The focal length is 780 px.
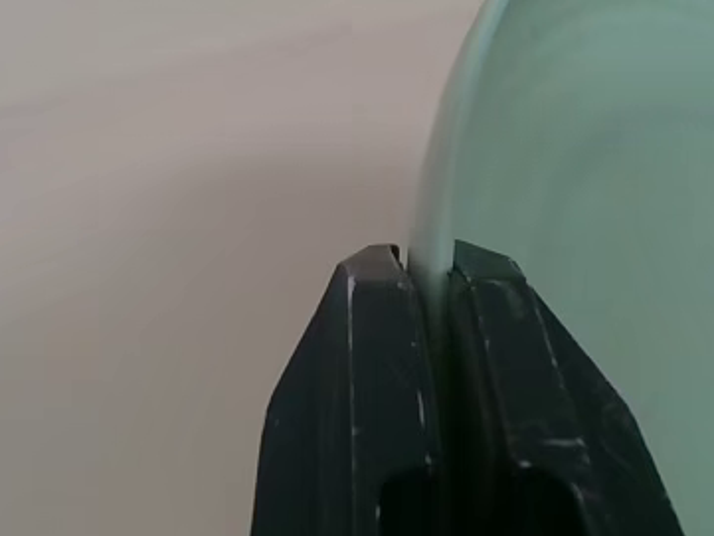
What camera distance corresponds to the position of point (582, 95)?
14.5 cm

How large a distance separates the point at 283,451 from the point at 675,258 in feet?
0.35

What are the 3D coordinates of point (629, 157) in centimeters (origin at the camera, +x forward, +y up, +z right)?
(14.9, 2.1, 5.2)

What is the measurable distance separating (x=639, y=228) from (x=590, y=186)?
0.045 ft

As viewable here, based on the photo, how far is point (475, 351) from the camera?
7.3 centimetres

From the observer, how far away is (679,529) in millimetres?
63

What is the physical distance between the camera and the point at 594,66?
0.15 meters

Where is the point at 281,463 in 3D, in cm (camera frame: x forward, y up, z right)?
(6.6, -1.6, -0.6)

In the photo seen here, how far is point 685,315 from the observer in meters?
0.15

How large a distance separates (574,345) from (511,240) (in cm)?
5.4

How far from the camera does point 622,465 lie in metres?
0.07

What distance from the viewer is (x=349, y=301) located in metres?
0.08

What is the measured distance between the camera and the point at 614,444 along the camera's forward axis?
0.07 metres

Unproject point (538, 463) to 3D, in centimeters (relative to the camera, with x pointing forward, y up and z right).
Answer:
(6.4, -1.6, 1.5)

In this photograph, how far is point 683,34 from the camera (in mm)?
163
